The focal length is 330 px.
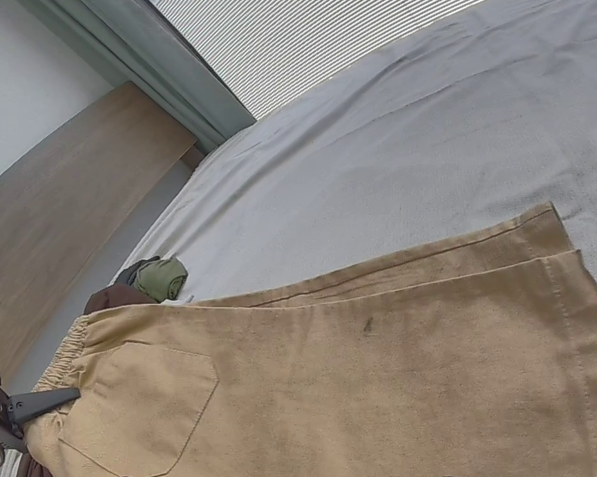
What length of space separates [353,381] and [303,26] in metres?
1.232

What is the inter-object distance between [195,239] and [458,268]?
529 millimetres

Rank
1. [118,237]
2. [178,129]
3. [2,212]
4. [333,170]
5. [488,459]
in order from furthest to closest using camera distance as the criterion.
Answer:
[178,129]
[118,237]
[2,212]
[333,170]
[488,459]

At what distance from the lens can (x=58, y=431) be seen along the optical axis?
0.231 meters

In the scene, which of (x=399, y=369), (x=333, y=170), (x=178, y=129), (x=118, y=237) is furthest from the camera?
(x=178, y=129)

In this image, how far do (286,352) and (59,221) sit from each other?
0.985 metres

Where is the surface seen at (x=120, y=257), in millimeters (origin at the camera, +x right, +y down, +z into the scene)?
(-578, 45, 1010)

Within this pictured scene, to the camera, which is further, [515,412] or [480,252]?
[480,252]

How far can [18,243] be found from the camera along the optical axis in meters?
0.777

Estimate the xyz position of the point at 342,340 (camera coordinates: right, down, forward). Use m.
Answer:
(0.030, 0.066, 0.211)

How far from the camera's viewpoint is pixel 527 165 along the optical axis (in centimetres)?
23.2

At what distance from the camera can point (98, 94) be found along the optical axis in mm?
1222

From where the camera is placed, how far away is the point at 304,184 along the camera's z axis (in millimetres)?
474

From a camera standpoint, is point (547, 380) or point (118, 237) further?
point (118, 237)

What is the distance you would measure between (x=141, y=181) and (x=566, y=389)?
128.0 centimetres

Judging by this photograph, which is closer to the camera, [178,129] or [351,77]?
[351,77]

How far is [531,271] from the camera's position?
162mm

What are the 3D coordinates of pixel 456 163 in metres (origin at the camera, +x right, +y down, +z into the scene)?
(0.141, -0.071, 0.290)

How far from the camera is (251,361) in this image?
239 millimetres

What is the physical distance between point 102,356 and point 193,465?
0.588 feet

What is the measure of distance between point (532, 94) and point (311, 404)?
1.179ft

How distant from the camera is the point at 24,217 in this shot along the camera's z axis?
0.813 metres

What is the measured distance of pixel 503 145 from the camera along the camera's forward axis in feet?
0.873
